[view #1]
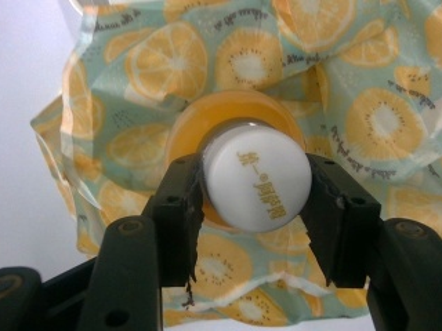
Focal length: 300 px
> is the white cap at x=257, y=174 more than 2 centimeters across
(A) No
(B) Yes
B
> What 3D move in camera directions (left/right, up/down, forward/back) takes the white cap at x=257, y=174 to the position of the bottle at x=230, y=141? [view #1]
0.8 centimeters left, 1.0 centimeters up, 0.0 centimeters forward
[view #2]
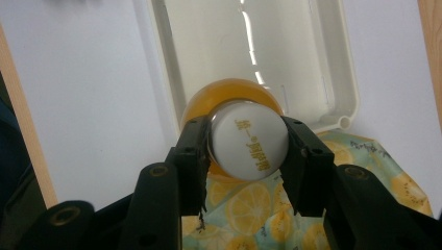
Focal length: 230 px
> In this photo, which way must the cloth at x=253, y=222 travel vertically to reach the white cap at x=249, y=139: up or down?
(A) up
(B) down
A
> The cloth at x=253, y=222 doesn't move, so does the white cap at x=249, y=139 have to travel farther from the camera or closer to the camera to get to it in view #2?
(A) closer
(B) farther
B
